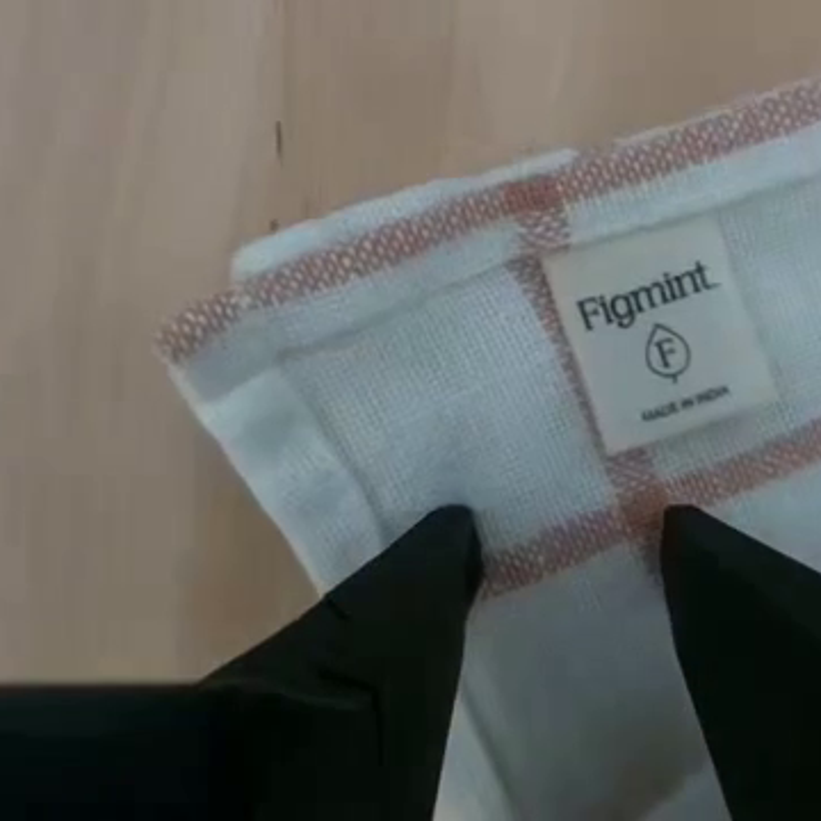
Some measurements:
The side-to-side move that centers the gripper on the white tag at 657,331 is 0.012 m right.
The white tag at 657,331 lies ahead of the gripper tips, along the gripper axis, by 0.011 m.
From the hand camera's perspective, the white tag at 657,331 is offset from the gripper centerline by 0.030 m up.
